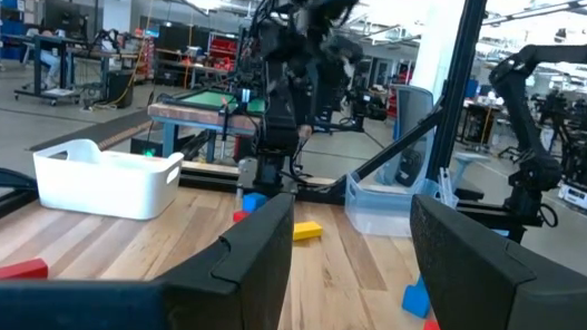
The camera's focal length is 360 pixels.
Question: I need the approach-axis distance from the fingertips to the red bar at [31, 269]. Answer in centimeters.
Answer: 21.6 cm

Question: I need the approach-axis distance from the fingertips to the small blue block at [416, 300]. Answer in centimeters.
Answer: 25.1 cm

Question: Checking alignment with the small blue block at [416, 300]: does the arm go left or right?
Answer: right

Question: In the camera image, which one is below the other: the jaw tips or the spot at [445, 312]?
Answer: the spot at [445, 312]

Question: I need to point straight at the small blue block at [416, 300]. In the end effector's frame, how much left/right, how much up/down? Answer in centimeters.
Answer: 9.9 cm to the right and 26.5 cm down

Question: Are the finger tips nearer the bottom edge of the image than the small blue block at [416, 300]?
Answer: no

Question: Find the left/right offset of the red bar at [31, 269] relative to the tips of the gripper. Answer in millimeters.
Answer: 324 mm to the left

